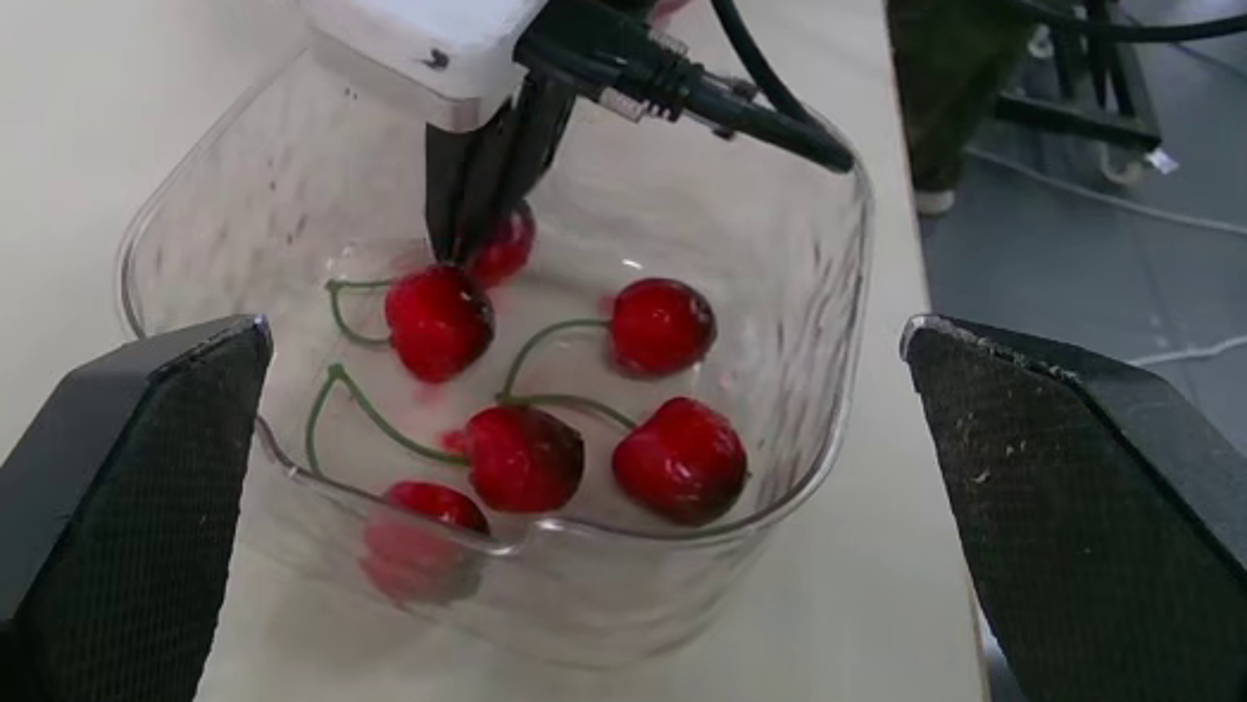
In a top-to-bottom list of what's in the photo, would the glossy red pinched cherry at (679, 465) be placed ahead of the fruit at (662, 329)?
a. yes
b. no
b
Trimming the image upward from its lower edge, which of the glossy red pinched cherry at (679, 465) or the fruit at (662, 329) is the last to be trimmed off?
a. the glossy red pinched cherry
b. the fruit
b
